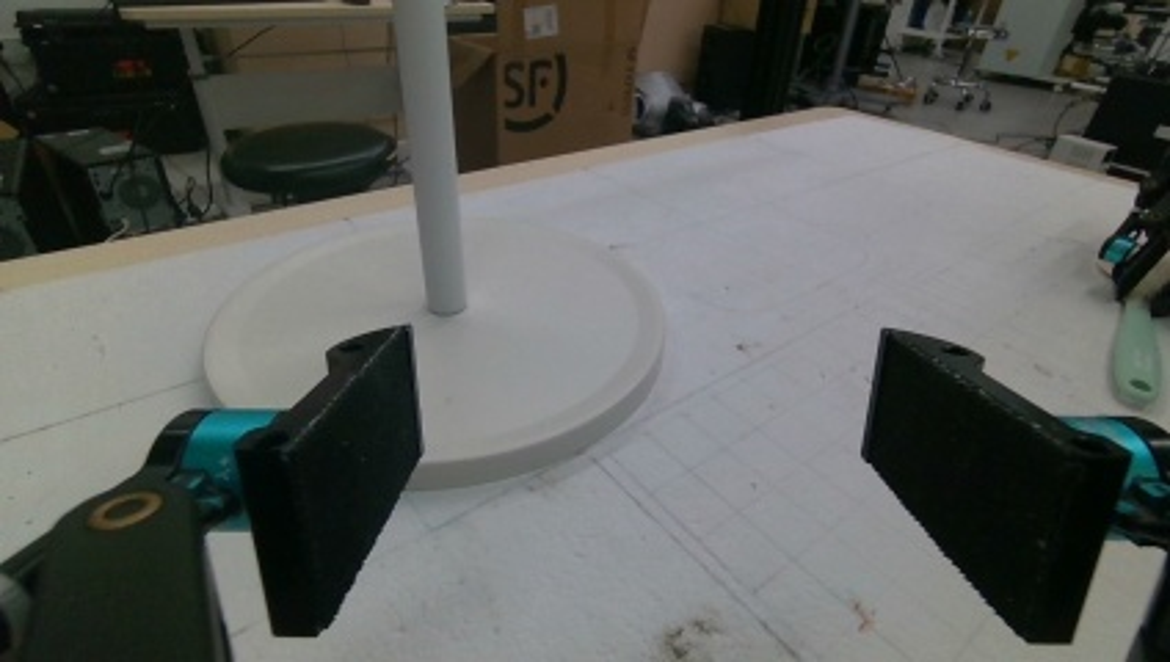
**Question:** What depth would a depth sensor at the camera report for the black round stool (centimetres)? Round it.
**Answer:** 99

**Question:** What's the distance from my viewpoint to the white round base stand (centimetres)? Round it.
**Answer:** 28

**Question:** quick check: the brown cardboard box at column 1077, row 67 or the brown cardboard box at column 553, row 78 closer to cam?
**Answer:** brown cardboard box at column 553, row 78

